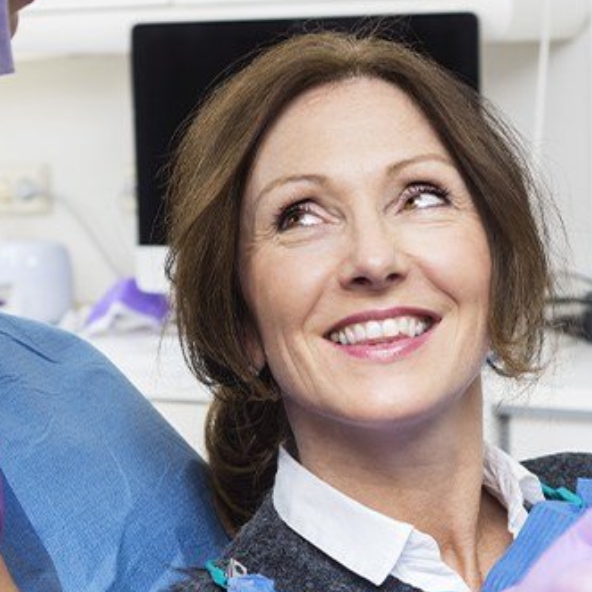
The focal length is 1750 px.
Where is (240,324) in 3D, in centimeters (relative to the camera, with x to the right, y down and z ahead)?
(-5, 3, 156)

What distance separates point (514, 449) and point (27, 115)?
1321mm

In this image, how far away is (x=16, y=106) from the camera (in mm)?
3293

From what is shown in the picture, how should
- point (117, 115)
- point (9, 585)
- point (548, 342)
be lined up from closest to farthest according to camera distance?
point (9, 585) < point (548, 342) < point (117, 115)

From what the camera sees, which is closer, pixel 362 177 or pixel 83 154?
pixel 362 177

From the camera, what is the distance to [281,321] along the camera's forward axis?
58.0 inches

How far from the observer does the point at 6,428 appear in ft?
5.15

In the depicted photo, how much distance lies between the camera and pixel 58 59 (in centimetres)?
324

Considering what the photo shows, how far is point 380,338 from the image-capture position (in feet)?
4.73

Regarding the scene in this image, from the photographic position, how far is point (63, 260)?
10.2 feet

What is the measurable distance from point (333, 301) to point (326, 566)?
218 millimetres

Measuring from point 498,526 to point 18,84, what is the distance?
1.96 m

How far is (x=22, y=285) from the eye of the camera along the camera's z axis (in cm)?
303

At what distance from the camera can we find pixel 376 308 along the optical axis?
4.73 feet

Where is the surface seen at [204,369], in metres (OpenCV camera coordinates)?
(-0.08, 0.07, 1.60)

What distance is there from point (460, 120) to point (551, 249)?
0.28m

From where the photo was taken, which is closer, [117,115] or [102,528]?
[102,528]

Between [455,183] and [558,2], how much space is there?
4.26 feet

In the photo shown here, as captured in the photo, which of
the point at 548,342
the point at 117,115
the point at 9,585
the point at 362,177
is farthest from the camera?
the point at 117,115

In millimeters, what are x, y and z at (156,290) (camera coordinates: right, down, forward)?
(-224, -9, 2805)

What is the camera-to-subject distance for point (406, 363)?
1.43 meters

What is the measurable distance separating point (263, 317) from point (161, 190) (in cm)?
129

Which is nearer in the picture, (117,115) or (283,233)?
(283,233)
